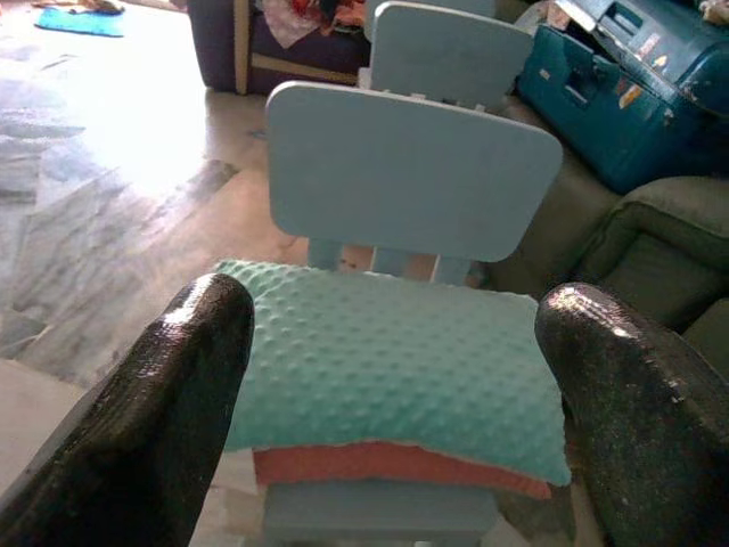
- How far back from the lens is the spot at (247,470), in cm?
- 44.9 cm
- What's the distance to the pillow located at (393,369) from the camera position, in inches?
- 18.4 in
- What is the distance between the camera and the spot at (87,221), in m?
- 1.203 m
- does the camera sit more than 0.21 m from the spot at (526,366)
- yes
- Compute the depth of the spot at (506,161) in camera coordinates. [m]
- 0.580 m
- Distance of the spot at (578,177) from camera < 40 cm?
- no
